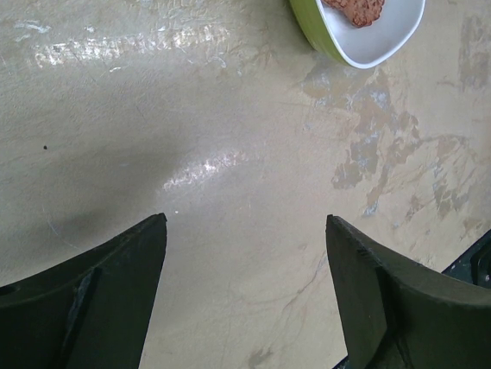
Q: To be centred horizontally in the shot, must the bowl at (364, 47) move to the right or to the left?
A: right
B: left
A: B: left
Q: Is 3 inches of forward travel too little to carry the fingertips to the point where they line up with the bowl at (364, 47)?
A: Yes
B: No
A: A: Yes
